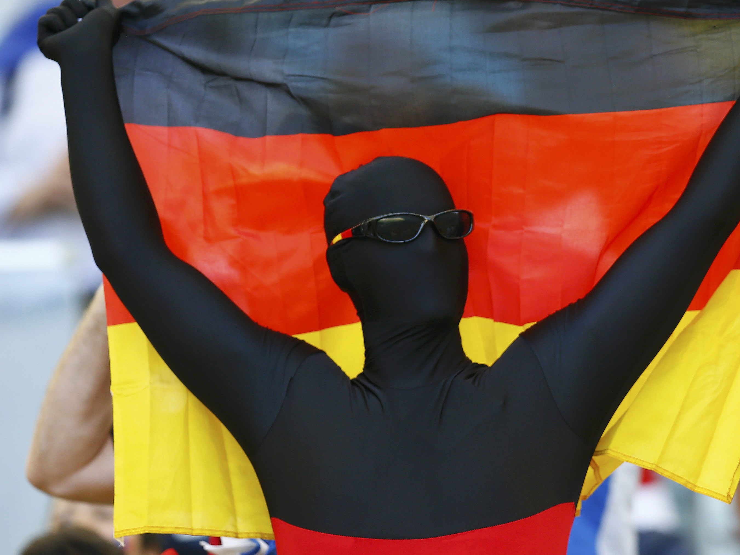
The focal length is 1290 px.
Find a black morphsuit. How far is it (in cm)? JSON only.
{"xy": [411, 314], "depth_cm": 163.0}
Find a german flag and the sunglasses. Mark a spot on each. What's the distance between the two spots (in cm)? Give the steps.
German flag: pixel (507, 150), depth ≈ 179.2 cm
Sunglasses: pixel (410, 226), depth ≈ 162.4 cm
Gap in the image plane ≈ 16.6 cm
Depth gap = 179.2 - 162.4 = 16.8 cm
Distance = √(gap in the image plane² + depth gap²) = √(16.6² + 16.8²) = 23.6 cm
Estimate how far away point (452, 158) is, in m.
1.812
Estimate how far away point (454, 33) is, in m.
1.790
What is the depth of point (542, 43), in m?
1.776
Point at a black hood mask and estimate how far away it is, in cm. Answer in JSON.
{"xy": [399, 272], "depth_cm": 162.8}
